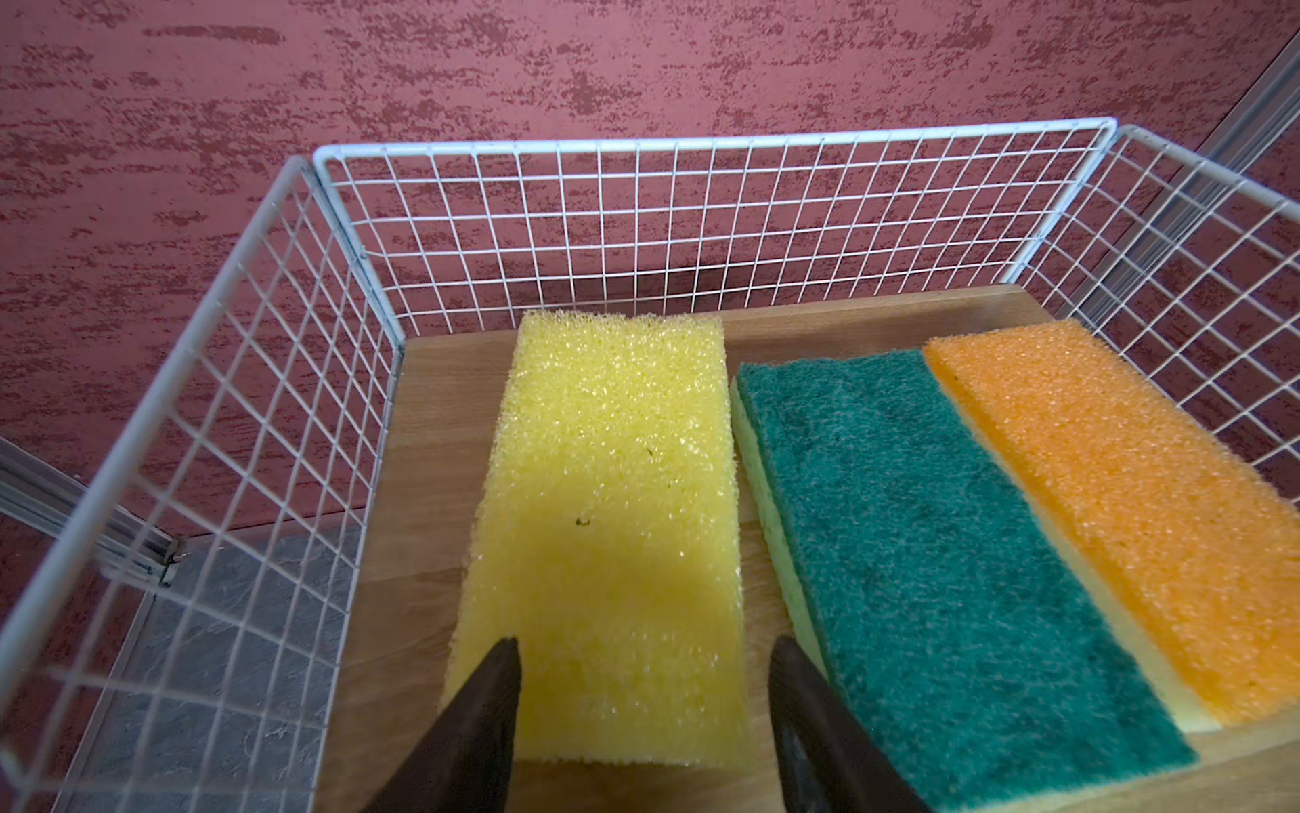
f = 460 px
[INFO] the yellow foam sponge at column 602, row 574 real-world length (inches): 4.5
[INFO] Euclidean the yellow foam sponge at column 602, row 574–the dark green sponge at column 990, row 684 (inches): 3.5
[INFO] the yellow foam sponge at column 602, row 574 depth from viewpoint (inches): 4.3
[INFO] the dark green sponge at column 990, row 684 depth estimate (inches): 4.0
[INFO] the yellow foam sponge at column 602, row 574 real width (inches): 2.6
